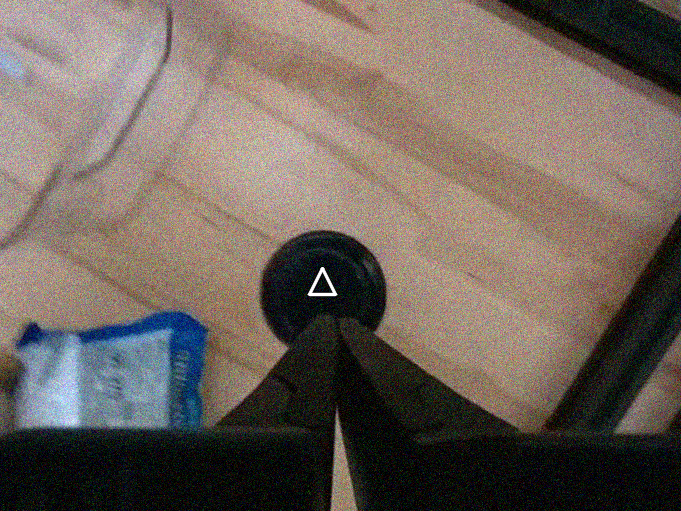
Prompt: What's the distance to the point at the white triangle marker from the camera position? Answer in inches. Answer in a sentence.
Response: The estimated depth of the point at the white triangle marker from the camera is 6.2 in.

